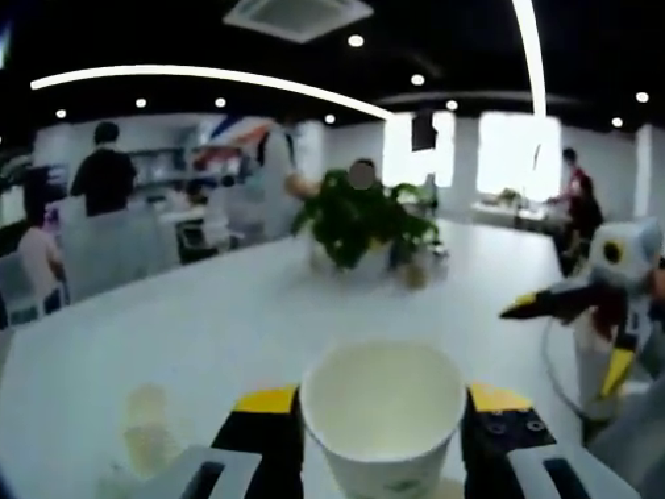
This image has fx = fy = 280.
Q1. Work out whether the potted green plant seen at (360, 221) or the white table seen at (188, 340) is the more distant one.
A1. The potted green plant

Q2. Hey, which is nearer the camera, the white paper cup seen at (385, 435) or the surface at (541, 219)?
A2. The white paper cup seen at (385, 435)

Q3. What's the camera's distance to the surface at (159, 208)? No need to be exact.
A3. 416 centimeters

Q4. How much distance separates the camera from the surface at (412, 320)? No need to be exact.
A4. 55 centimeters

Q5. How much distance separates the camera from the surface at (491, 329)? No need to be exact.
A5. 48 centimeters

